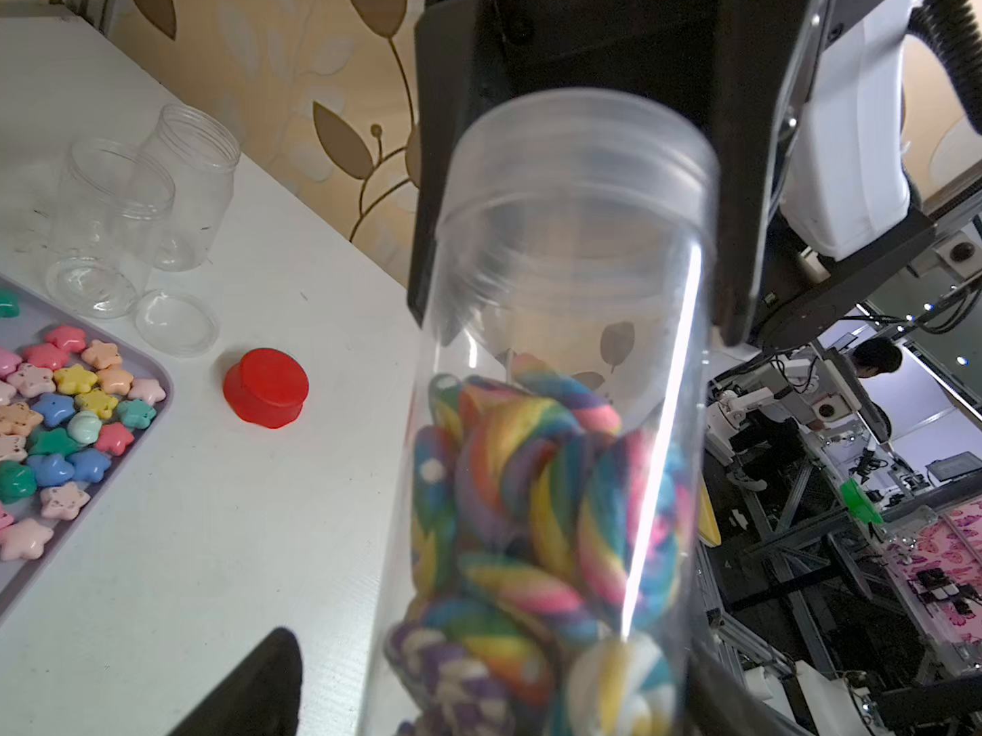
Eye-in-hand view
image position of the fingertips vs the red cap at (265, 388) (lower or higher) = lower
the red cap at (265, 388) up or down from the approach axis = down
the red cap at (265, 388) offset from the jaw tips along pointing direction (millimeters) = 306
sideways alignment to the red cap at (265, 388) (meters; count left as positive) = 0.195
